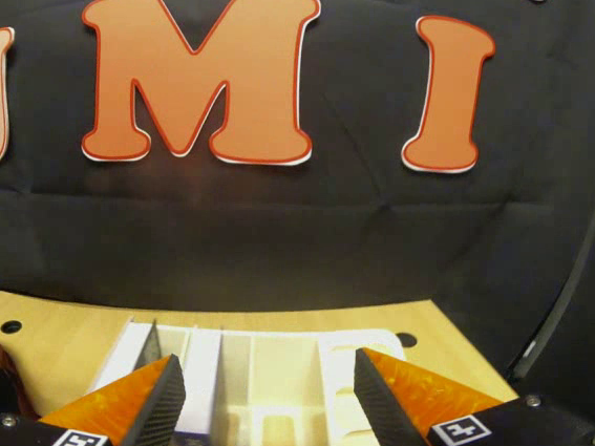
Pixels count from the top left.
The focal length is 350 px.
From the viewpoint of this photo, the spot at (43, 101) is 0.393 m away.
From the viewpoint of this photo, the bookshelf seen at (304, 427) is 0.401 m away.
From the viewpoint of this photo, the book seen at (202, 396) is 0.233 m away.
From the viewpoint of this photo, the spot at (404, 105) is 0.466 m away.
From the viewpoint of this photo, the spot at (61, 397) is 0.380 m away.
